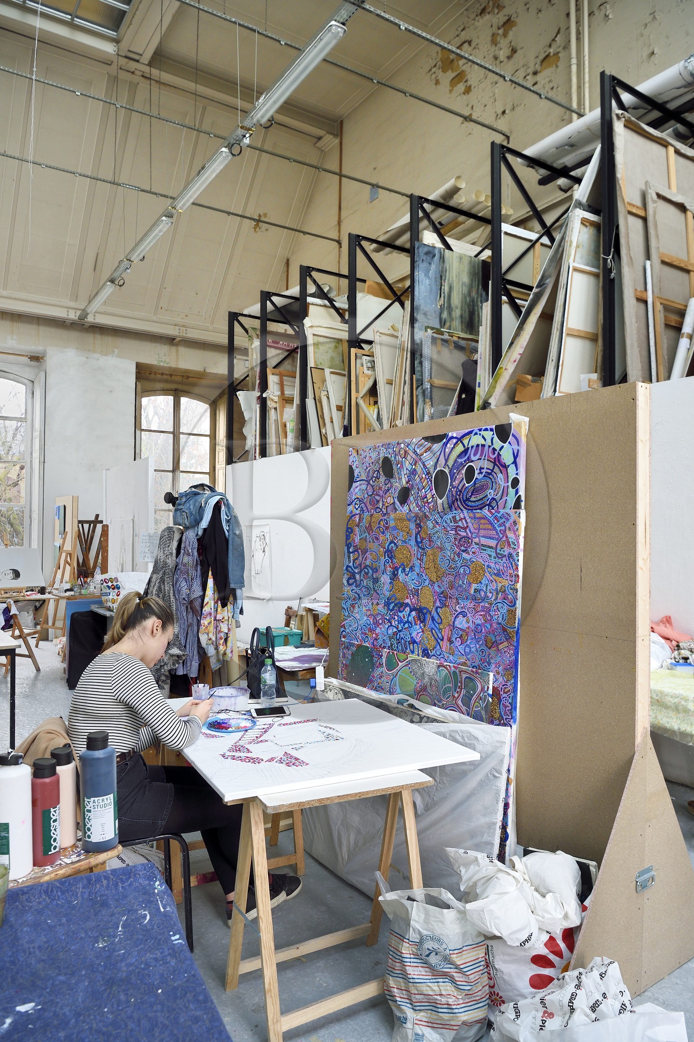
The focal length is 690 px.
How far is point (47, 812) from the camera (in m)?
1.560
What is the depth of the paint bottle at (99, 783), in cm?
167.0
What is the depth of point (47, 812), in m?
1.560
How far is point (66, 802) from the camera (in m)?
1.659
